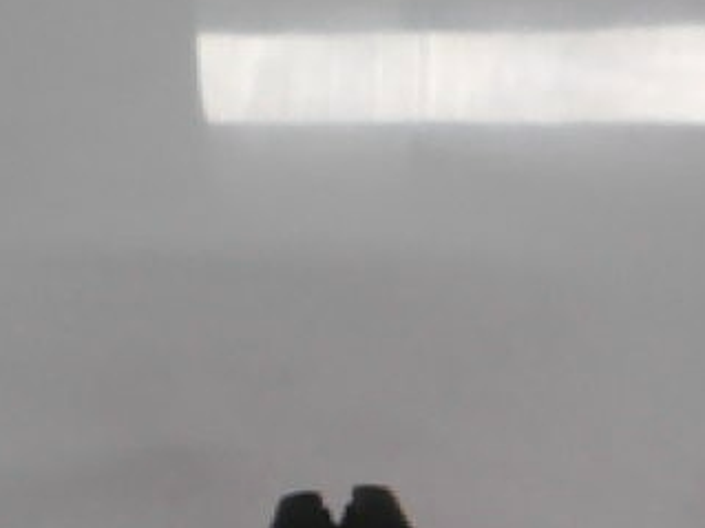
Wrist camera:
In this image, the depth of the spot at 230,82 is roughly 178 mm.
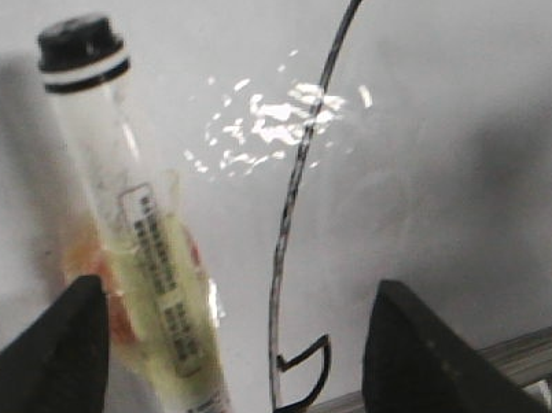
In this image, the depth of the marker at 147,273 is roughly 128 mm.
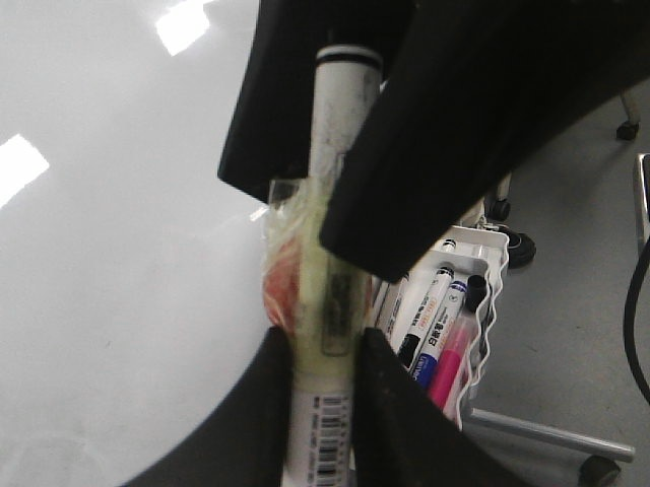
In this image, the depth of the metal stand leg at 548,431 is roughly 1003 mm.
